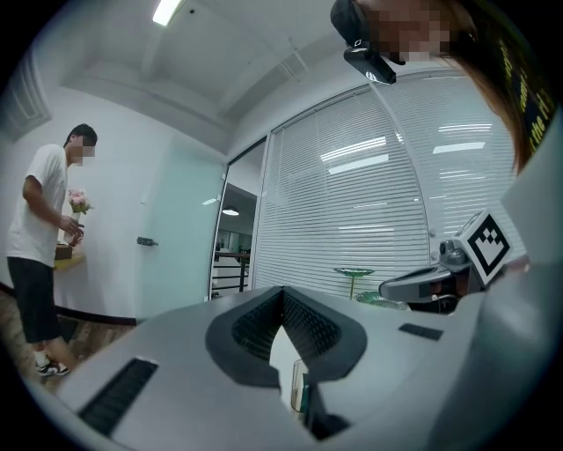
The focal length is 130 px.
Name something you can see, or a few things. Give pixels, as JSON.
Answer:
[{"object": "container", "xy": [299, 388]}, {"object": "person", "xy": [44, 247]}]

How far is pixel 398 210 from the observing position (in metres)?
0.53

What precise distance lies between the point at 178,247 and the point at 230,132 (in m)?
2.19

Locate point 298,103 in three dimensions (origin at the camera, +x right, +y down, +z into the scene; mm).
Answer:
(192, -1347, 1173)

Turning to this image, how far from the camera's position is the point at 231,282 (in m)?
2.40

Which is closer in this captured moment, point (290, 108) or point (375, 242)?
point (375, 242)

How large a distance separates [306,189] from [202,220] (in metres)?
1.44

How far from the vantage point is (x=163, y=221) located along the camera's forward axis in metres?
1.25

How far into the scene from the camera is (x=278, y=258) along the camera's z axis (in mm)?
920

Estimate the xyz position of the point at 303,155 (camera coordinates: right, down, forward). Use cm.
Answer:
(18.5, -56.6, 101.4)

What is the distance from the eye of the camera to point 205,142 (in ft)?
5.76

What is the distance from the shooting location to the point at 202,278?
60.43 inches

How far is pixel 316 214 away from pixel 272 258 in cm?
44.5

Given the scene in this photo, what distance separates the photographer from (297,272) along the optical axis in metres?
0.80

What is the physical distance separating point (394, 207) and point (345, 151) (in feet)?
1.61

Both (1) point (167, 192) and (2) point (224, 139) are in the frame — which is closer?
(1) point (167, 192)

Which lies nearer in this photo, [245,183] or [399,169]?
[399,169]

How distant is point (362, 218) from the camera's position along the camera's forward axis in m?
0.64
